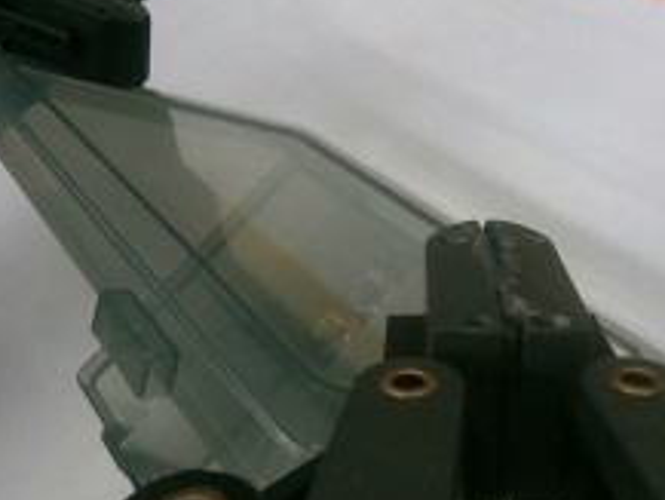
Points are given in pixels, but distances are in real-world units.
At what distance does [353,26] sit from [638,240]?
23.4cm

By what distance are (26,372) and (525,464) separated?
35.1 cm

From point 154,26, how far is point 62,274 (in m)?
0.22

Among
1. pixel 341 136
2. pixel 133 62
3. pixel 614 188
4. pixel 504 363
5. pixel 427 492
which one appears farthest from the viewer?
pixel 341 136

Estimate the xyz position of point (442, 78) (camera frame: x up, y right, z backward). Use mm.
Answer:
(88, 57, -344)

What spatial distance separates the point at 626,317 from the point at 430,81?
173 mm

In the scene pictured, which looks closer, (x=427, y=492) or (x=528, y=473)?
(x=427, y=492)

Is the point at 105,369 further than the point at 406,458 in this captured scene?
Yes

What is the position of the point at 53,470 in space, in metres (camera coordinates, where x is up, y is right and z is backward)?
(-0.104, -0.129, -0.327)

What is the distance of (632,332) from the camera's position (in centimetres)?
22.2

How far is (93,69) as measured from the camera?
0.23 metres

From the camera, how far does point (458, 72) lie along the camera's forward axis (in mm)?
341

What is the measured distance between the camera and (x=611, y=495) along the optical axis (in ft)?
0.21

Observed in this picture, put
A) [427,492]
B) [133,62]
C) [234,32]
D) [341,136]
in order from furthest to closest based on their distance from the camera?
1. [234,32]
2. [341,136]
3. [133,62]
4. [427,492]

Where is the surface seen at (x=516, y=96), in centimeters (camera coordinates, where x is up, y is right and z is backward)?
(7.3, 8.7, -31.1)

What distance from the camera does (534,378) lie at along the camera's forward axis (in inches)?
3.15

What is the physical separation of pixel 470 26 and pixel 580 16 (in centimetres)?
6.0

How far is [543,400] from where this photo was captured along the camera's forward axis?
80 mm

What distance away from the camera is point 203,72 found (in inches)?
18.17

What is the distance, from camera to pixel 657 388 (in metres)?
0.07

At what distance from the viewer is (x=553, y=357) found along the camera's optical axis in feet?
0.26

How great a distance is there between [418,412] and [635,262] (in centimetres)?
19.6
